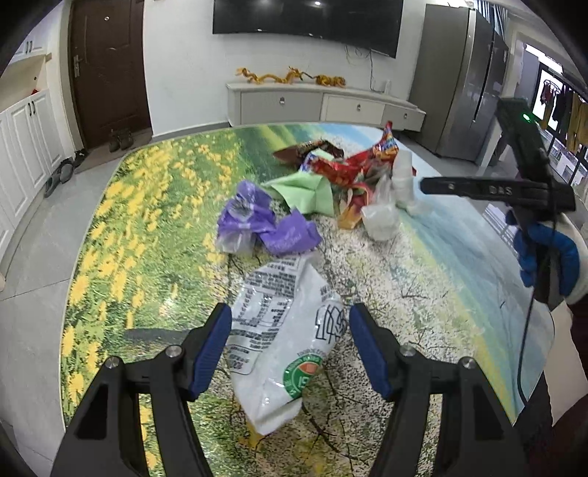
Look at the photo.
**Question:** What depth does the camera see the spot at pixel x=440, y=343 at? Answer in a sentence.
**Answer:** The spot at pixel x=440, y=343 appears at a camera distance of 0.145 m.

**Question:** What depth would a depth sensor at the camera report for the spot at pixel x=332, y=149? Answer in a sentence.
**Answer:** The depth at the spot at pixel x=332, y=149 is 0.309 m.

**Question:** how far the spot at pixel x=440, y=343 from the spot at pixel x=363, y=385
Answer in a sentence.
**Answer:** Going straight from the spot at pixel x=440, y=343 to the spot at pixel x=363, y=385 covers 0.079 m.

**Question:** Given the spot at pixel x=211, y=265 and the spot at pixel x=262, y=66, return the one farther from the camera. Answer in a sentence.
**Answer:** Of the two, the spot at pixel x=211, y=265 and the spot at pixel x=262, y=66, the farther is the spot at pixel x=262, y=66.

